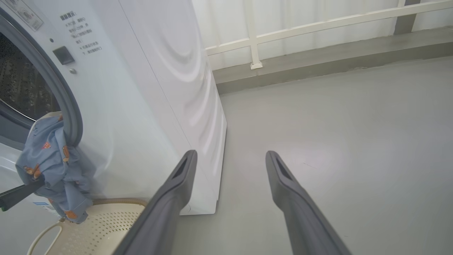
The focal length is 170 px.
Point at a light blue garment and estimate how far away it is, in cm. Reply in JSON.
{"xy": [47, 158], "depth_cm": 32.4}
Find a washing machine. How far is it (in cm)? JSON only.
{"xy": [104, 57], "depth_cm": 21.5}
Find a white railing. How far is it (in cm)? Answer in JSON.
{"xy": [408, 10], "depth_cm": 83.8}
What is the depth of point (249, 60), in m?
1.133
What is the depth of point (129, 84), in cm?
23.6
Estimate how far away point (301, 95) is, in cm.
85.8
